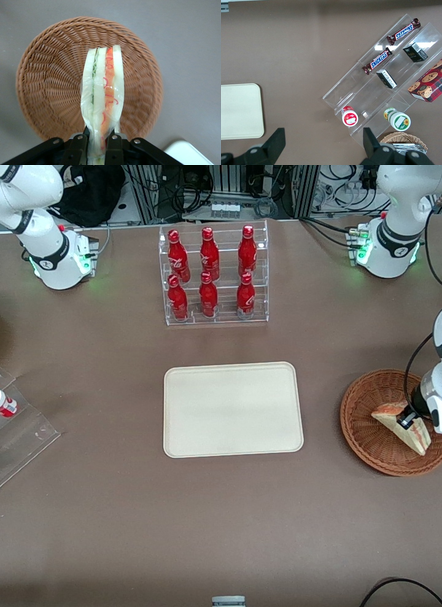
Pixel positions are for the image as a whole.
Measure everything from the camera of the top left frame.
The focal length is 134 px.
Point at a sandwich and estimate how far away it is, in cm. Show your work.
Location: (103, 99)
Endpoints: (80, 104), (123, 104)
Size in the image = 123 - 80 = 43 px
Physical size ≈ 4.4 cm
Distance from the camera = focal length · physical size / size in the image = 134 · 4.4 / 43 = 13.7 cm
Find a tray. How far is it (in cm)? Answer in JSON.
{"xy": [186, 153], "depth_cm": 34.7}
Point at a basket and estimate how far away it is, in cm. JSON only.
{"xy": [45, 86], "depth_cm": 31.0}
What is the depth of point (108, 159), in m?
0.085
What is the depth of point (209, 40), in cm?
29.1
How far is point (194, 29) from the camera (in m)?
0.287
